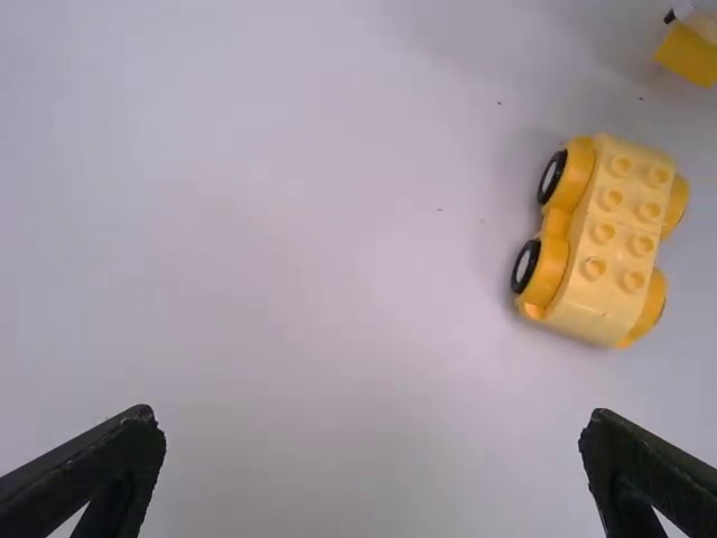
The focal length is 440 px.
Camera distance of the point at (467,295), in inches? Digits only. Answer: 9
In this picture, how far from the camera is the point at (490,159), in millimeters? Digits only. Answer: 233
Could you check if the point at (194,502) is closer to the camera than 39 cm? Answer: yes
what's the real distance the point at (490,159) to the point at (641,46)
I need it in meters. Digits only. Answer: 0.11
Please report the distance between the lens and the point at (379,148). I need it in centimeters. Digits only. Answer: 24
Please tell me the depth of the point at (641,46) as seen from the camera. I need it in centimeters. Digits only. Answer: 24
